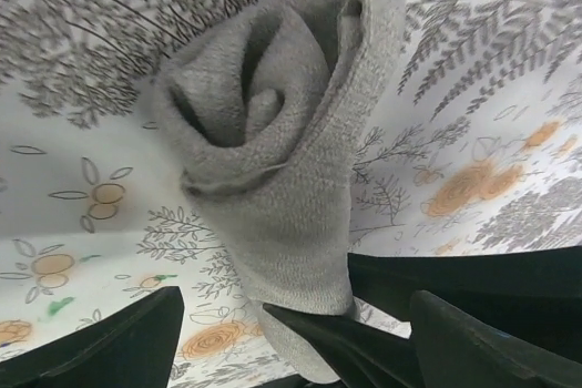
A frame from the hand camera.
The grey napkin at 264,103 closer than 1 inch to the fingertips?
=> No.
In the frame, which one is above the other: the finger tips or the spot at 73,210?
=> The spot at 73,210.
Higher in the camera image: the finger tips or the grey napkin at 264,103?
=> The grey napkin at 264,103.
